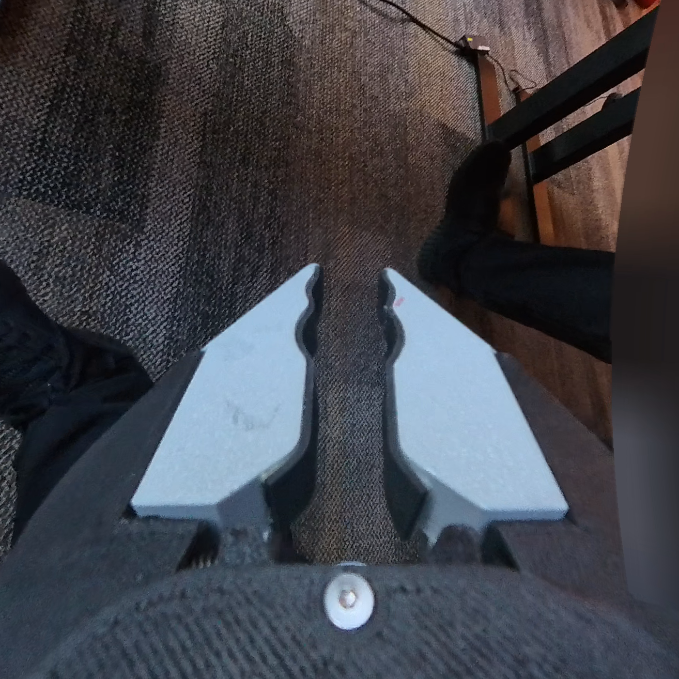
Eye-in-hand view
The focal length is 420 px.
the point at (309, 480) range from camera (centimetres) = 7.7
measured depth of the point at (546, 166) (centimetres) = 112.9
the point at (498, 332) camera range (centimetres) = 99.0
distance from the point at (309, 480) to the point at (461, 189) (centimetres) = 90.6
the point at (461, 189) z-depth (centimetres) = 86.6
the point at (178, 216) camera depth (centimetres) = 61.0
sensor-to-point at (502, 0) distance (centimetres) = 132.8
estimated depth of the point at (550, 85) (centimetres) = 93.2
